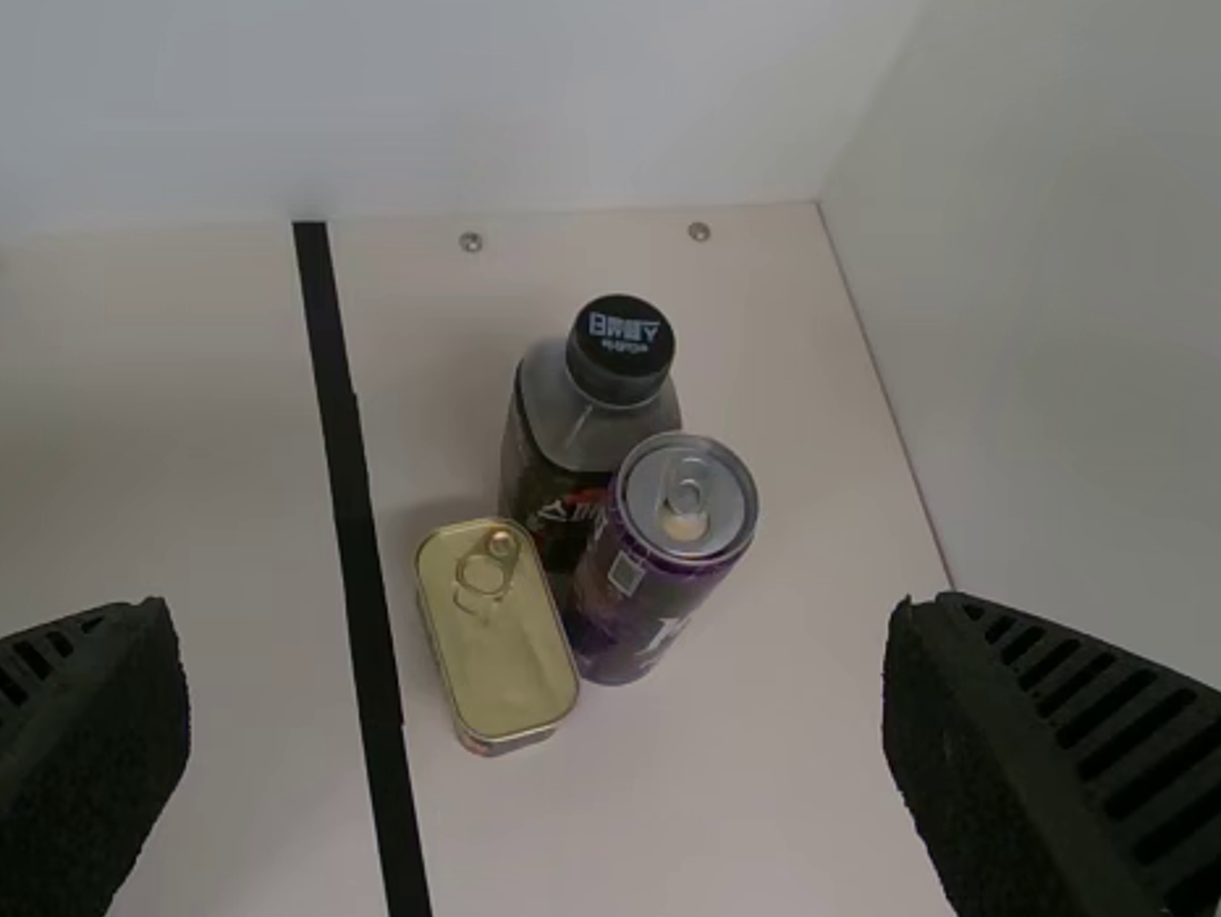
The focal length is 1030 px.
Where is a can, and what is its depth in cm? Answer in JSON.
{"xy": [679, 509], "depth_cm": 37.9}
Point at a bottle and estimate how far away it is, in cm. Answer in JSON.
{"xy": [593, 391], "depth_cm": 39.2}
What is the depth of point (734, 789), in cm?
49.8
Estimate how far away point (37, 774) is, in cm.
8.3
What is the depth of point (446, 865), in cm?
45.8
